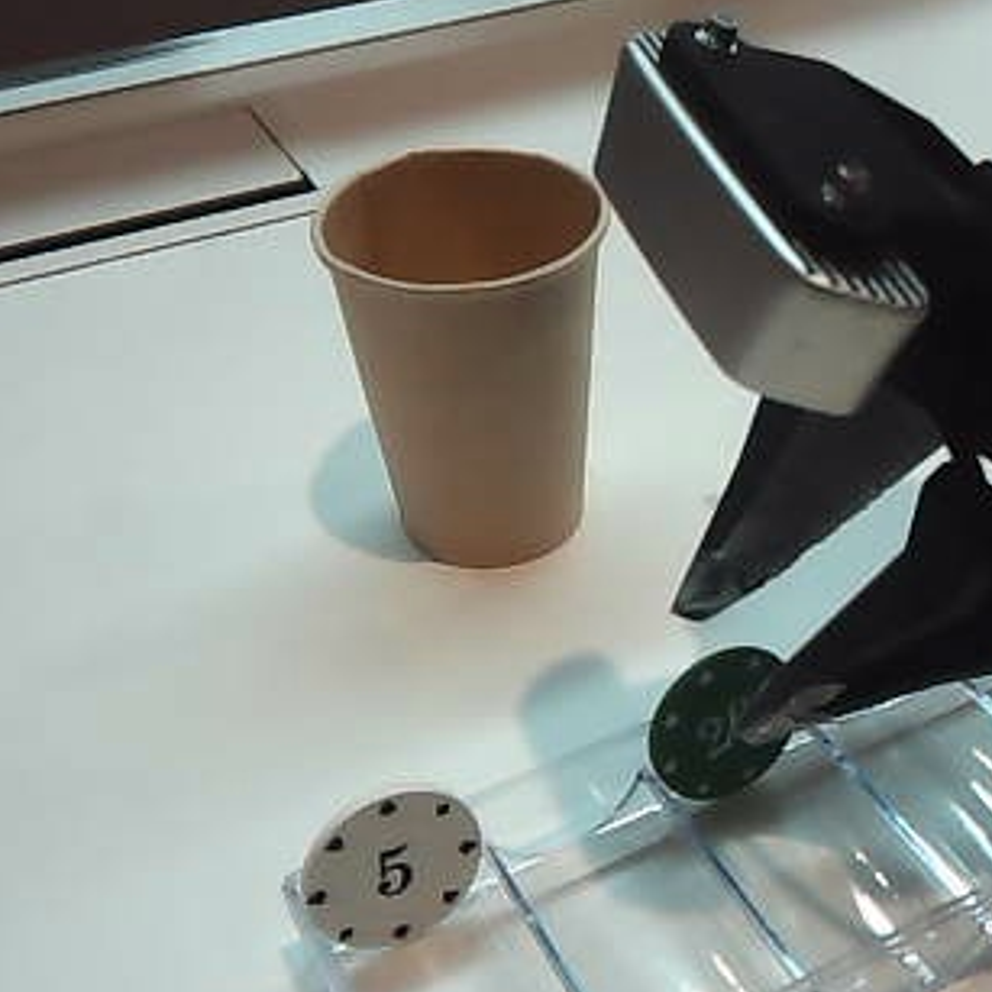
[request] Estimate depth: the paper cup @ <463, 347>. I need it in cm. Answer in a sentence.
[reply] The paper cup @ <463, 347> is at a depth of 34.9 centimeters.
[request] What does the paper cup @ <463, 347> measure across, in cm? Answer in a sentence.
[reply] The breadth of the paper cup @ <463, 347> is about 5.9 centimeters.
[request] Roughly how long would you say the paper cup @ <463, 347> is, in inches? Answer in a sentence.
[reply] From one end to the other, the paper cup @ <463, 347> is roughly 4.4 inches.
